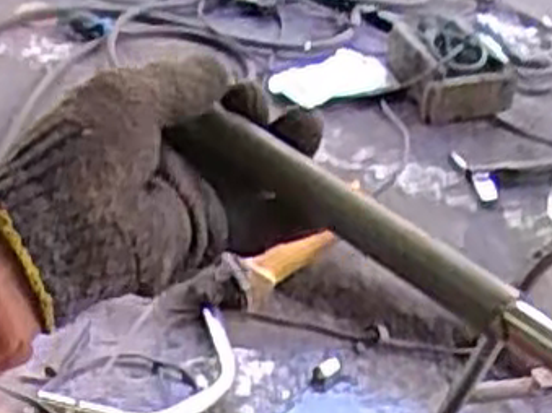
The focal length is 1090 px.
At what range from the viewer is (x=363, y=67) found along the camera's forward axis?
1.743 meters

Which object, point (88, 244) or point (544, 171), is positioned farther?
point (544, 171)

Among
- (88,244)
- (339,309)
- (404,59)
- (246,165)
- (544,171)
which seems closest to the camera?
(88,244)

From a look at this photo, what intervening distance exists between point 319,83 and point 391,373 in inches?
21.78

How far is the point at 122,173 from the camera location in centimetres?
41.4

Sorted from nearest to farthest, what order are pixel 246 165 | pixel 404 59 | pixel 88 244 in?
pixel 88 244
pixel 246 165
pixel 404 59

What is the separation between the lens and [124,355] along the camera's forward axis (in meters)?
1.289

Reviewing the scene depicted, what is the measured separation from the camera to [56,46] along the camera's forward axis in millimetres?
1697

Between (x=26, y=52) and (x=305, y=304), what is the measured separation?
619mm

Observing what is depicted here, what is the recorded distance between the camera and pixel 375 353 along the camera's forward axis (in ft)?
4.447

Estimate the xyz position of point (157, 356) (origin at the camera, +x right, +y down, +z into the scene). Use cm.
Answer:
(-14.1, 18.0, 129.7)

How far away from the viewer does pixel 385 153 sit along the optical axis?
1.588 metres

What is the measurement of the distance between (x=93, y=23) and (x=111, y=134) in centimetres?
133.2

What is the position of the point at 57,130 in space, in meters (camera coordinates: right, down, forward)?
(-0.081, -0.028, 0.404)

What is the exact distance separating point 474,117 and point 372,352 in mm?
499

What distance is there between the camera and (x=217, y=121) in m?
0.474

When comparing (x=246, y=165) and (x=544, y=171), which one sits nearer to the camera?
(x=246, y=165)

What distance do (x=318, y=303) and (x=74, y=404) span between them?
373 mm

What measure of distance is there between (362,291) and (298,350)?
11.3 cm

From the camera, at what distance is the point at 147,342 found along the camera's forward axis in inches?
51.80

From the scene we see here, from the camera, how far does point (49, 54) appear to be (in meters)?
1.671

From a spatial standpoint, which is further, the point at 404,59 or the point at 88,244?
the point at 404,59

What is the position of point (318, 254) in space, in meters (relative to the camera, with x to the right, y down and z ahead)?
(0.051, 0.059, 1.361)
